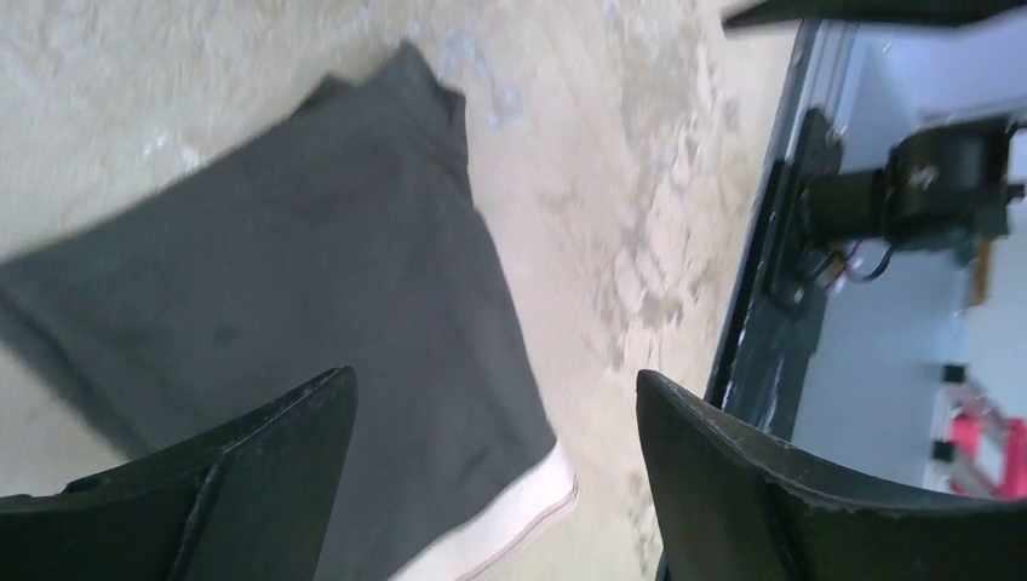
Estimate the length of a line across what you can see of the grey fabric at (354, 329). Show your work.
True span ≈ 17.4 cm
Opposite edges: (133, 455), (494, 250)
Span in the image = sqrt((494 - 133)^2 + (455 - 250)^2) = 415 px
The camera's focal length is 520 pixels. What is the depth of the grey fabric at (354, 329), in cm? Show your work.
Distance from the camera = focal length * true span / span in the image = 520 * 17.4 / 415 = 21.8 cm
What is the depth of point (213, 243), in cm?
19.9
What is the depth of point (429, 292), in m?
0.255
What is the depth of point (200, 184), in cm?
19.6
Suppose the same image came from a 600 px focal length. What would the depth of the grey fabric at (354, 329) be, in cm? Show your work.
Distance from the camera = focal length * true span / span in the image = 600 * 17.4 / 415 = 25.2 cm
